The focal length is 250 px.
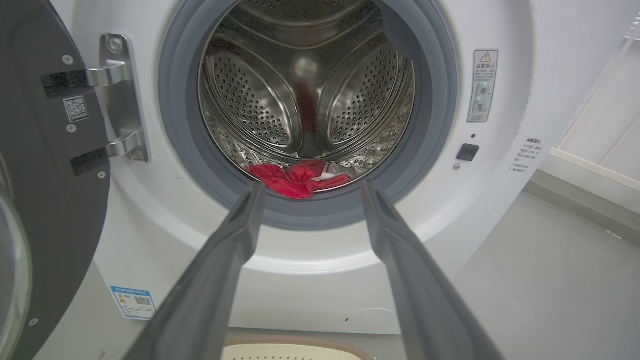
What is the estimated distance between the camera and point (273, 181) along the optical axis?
0.448m

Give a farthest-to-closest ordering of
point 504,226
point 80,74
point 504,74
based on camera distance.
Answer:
point 504,226, point 504,74, point 80,74

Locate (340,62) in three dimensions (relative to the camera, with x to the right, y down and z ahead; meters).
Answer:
(0.058, -0.283, 0.626)

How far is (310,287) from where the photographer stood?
17.20 inches

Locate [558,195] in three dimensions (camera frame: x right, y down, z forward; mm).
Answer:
(1259, 115, 1243)

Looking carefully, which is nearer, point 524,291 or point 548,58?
point 548,58

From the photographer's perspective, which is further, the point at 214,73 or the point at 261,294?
the point at 214,73

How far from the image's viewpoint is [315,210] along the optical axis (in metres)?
0.391

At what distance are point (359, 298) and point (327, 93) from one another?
0.498m

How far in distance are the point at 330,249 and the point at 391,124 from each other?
0.408 metres

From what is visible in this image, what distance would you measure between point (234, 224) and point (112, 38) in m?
0.275

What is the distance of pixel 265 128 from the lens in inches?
28.14

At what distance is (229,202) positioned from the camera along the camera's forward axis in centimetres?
35.2

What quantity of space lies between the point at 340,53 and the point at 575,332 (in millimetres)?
1008

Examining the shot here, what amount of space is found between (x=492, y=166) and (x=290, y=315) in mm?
443

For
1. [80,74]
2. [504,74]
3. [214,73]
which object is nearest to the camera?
[80,74]

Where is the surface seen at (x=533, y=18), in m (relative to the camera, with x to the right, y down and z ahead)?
(0.207, -0.150, 0.224)

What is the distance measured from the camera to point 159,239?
1.181 ft

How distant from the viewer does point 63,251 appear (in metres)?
0.234

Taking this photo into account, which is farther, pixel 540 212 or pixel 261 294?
pixel 540 212

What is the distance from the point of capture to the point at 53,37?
17.9 cm

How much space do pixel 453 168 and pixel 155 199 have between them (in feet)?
1.369

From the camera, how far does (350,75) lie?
648 mm
